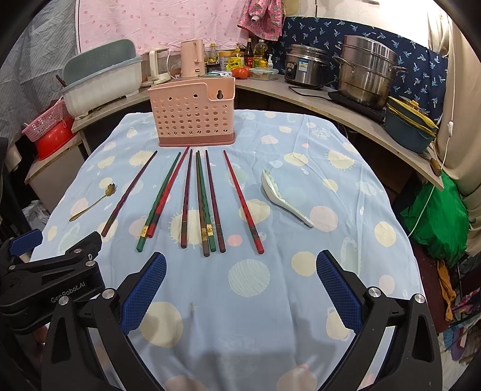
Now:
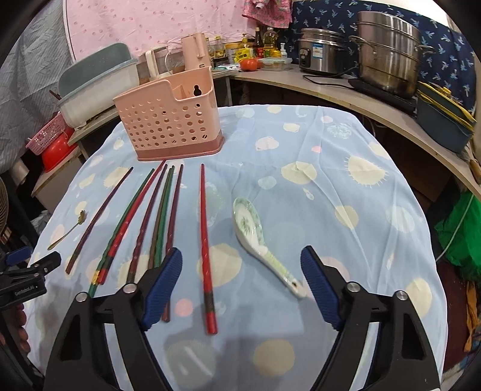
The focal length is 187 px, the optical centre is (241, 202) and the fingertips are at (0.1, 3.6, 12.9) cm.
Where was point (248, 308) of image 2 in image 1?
[280, 234]
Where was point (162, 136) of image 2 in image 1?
[190, 127]
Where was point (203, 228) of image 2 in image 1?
[238, 190]
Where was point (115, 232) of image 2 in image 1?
[158, 196]
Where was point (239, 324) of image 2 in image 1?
[277, 245]
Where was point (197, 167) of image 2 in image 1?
[219, 152]
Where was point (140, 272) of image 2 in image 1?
[191, 221]
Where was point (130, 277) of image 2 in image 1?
[184, 226]
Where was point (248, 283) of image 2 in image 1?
[277, 220]
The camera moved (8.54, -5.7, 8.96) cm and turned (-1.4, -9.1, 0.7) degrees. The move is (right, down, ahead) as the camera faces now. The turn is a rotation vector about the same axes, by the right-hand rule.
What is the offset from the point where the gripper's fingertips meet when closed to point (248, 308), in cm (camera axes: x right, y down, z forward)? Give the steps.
In image 1: (280, 234)
Lens distortion: too large to triangulate
Estimated depth ≈ 14.6 cm
Right of the camera ≈ 0.6 cm
Down from the camera ≈ 9.3 cm
From the fingertips = (right, down, depth) − fingertips = (0.6, 9.3, 14.6) − (0.1, 3.6, 12.9) = (0.5, 5.7, 1.7) cm
Would closing now pinch that exact spot? no
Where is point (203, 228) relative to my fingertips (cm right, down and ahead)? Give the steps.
In image 1: (238, 190)
Lens distortion: small
Corrected for the turn = (238, 190) rotated by (1.4, 9.1, -0.7) degrees = (268, 185)
Disparity in x = 268 − 203 = 65 px
Pixels from centre = 268 − 241 = 27 px
Depth = (focal length × move right − pixels from centre × move ahead) / disparity = (187 × 8.54 − 27 × 8.96) / 65 = (1596.98 − 241.92) / 65 = 1355.06 / 65 = 20.8 cm
Right of the camera ≈ -4.4 cm
Down from the camera ≈ 2.9 cm
From the fingertips = (right, down, depth) − fingertips = (-4.4, 2.9, 20.8) − (0.1, 3.6, 12.9) = (-4.5, -0.7, 7.9) cm
Would closing now pinch that exact spot? no
